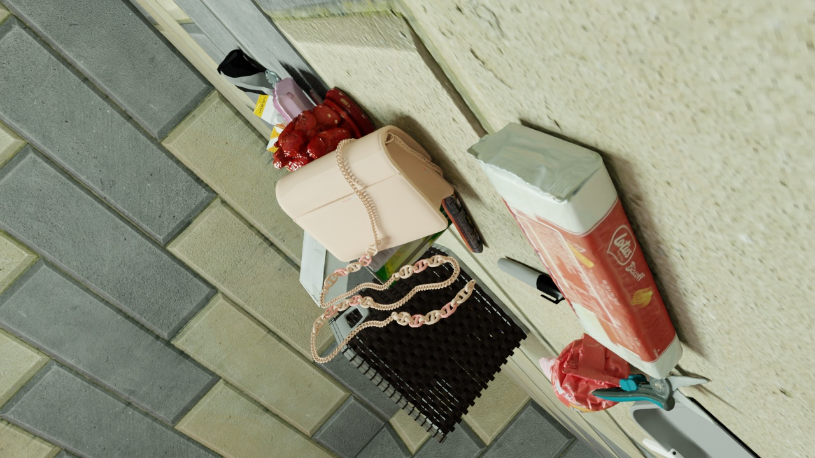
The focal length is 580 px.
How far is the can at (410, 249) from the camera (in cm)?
67.5
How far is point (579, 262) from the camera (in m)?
0.363
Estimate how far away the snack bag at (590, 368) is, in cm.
66.9
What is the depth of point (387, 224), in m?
0.488
